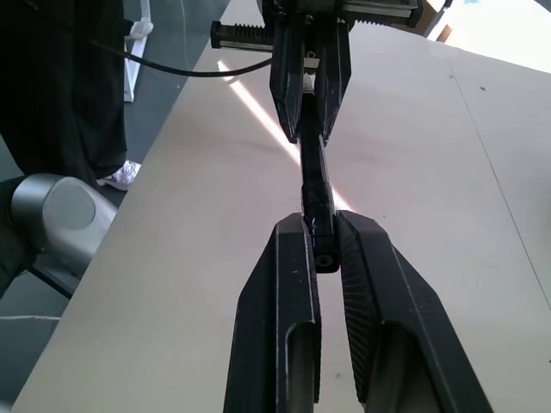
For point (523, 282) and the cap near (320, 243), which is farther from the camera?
point (523, 282)
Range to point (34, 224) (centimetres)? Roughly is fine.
36
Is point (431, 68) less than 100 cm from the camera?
yep
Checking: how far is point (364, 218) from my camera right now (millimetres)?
94
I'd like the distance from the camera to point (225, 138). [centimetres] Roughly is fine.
35
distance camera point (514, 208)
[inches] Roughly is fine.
15
